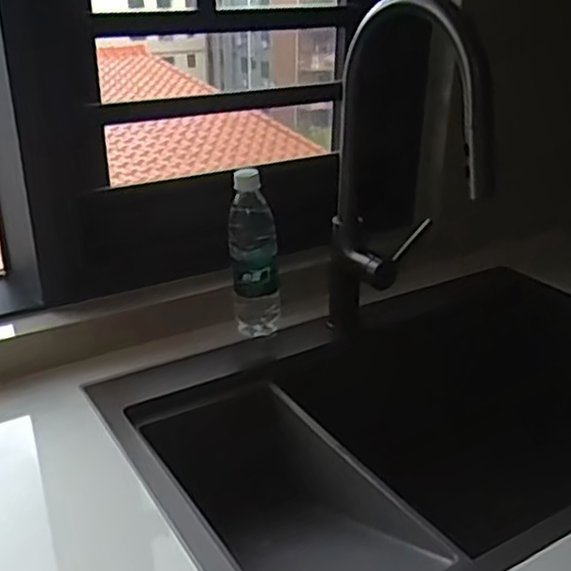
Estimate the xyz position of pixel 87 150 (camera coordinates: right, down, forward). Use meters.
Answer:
(-0.248, -0.169, 0.866)

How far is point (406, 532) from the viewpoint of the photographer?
0.684 meters

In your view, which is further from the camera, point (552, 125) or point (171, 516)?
point (552, 125)

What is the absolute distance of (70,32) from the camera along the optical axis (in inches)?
31.68

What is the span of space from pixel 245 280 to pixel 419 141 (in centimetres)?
36.7

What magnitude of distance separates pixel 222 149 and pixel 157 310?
303 millimetres

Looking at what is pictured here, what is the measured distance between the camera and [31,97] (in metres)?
0.769

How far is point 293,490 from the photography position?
845 mm

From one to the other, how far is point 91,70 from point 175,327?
13.22 inches

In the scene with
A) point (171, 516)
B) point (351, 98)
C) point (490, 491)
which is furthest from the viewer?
point (490, 491)

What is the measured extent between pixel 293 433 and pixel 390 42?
0.527m

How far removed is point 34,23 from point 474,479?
0.894m

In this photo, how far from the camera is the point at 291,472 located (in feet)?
2.764

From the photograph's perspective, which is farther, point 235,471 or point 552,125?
point 552,125

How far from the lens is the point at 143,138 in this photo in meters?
1.100

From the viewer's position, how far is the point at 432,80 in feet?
3.282

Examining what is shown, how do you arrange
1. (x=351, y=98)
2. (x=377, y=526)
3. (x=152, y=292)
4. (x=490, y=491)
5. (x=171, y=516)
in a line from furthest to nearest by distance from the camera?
1. (x=490, y=491)
2. (x=152, y=292)
3. (x=351, y=98)
4. (x=377, y=526)
5. (x=171, y=516)

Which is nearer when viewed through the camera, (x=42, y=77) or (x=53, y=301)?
(x=42, y=77)

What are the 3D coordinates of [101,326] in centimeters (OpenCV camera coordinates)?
(-23.4, 5.2, 87.8)

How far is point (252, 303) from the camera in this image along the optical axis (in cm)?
92.8

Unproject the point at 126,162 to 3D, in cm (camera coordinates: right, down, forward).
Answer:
(-23.6, -18.2, 102.9)

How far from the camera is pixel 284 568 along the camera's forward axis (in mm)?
756

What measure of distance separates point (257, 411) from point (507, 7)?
0.716 metres
